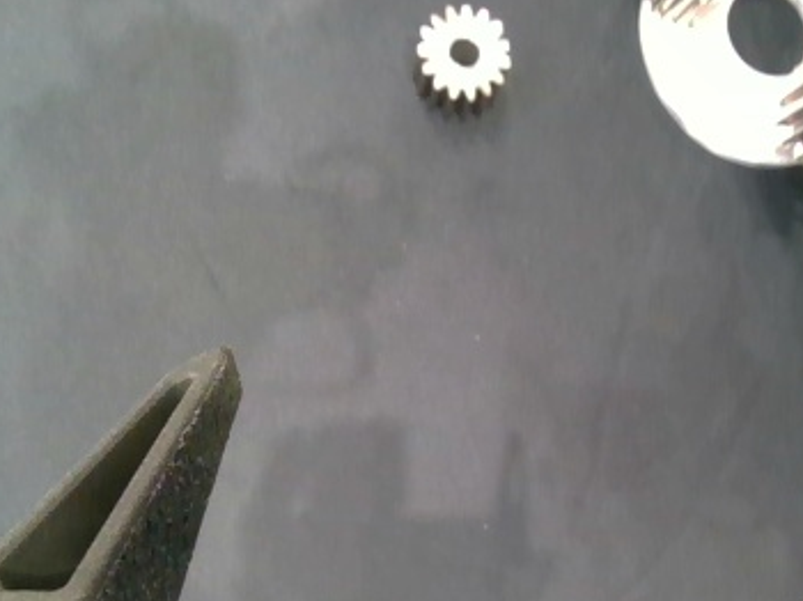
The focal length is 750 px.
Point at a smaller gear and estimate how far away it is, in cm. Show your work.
Pixel: (462, 51)
Edges: (418, 58), (510, 58)
Size in pixels = 510 − 418 = 92 px
Physical size ≈ 4.2 cm
Distance from the camera = focal length × physical size ÷ size in pixels = 750 × 4.2 ÷ 92 = 34.2 cm
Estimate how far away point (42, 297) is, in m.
0.326
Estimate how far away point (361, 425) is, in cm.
35.1
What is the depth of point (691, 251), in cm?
38.1
